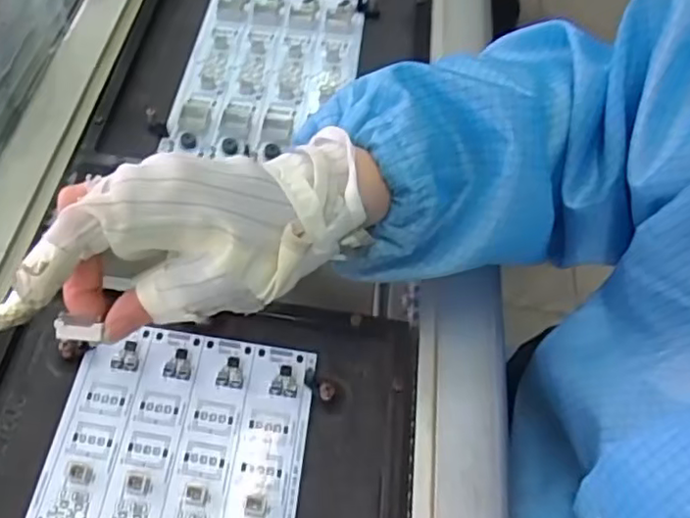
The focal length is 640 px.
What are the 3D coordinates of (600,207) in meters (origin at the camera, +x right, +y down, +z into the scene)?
(0.132, -0.027, 0.356)

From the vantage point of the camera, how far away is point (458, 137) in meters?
0.33

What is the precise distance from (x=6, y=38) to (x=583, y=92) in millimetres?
367

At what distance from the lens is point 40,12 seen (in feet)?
1.45

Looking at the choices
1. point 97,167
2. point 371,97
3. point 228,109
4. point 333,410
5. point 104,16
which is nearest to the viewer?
point 371,97

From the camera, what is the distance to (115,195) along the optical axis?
249mm

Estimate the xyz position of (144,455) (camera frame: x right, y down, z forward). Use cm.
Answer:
(-10.5, 10.3, 32.0)

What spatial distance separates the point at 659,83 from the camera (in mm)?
318

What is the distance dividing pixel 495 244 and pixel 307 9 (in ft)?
1.04

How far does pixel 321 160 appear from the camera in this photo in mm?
297

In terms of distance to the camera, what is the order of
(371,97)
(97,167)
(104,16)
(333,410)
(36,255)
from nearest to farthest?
(36,255) → (371,97) → (333,410) → (97,167) → (104,16)

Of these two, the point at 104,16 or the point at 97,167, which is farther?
the point at 104,16

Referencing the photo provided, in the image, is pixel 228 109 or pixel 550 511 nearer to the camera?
pixel 550 511

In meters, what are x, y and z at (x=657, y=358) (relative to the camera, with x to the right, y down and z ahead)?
(0.140, 0.046, 0.311)

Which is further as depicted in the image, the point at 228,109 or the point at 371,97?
the point at 228,109

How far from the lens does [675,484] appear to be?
0.801ft

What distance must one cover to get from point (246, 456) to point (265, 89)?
28.1 centimetres

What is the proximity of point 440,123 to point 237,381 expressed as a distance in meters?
0.17

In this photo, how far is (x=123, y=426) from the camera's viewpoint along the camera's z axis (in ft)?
1.07

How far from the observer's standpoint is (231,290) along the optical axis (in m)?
0.27

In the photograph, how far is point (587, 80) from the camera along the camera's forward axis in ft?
1.15

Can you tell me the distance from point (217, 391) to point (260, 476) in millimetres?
52

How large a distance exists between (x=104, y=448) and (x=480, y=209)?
0.23 metres
